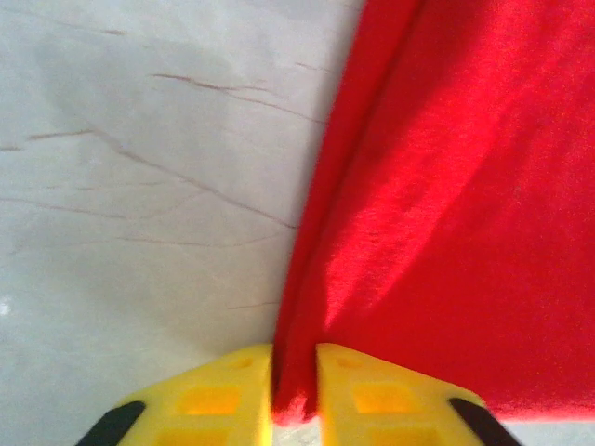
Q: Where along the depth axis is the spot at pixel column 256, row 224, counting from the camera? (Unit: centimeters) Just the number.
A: 8.1
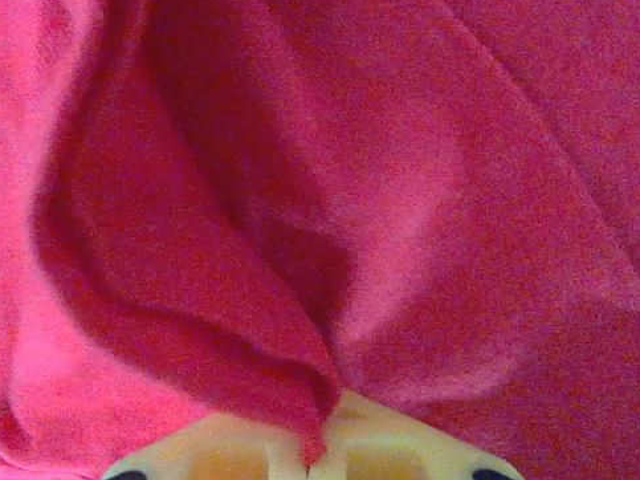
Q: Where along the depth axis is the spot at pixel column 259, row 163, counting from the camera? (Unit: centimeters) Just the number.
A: 8.9
